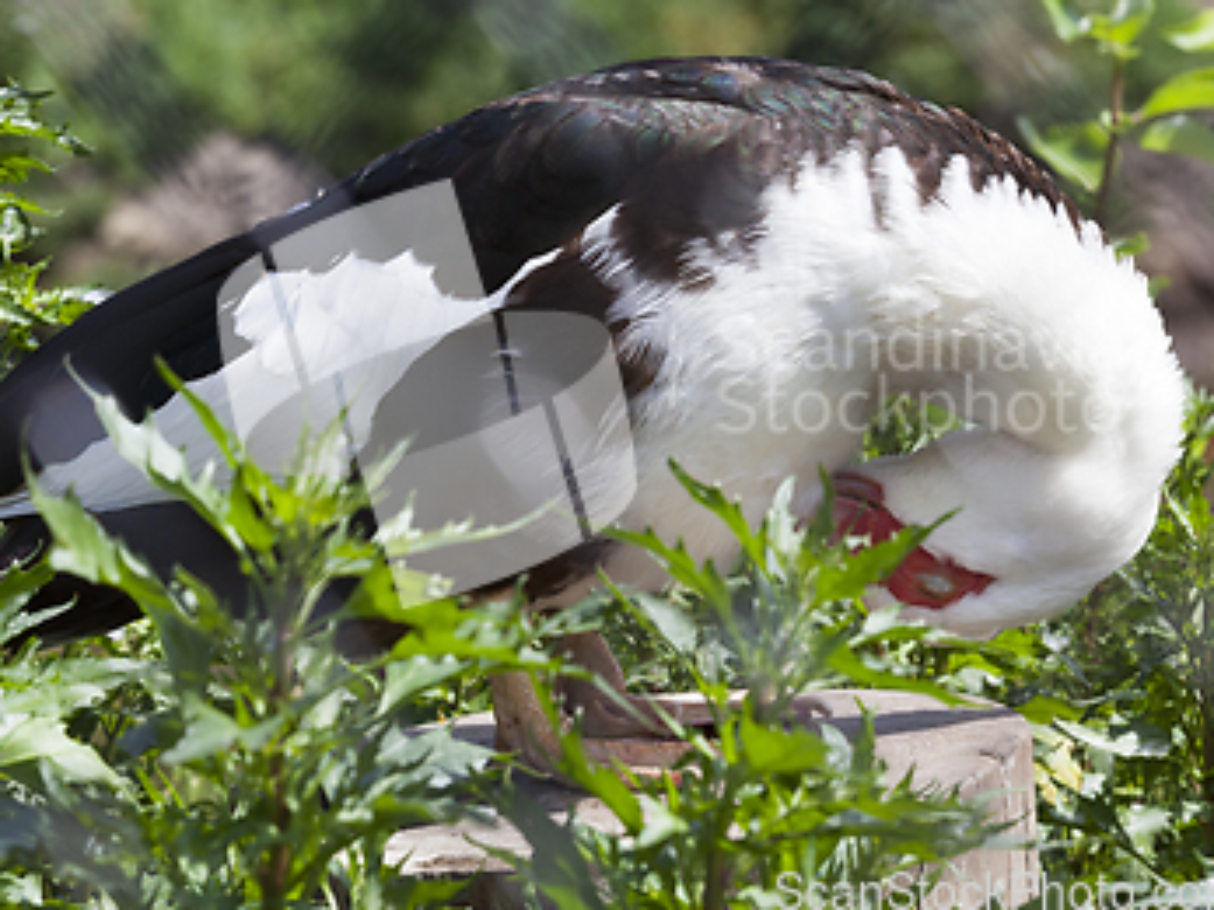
Q1. Depth reading at the wooden log at <900, 747>? Round it.
A1. 1.03 m.

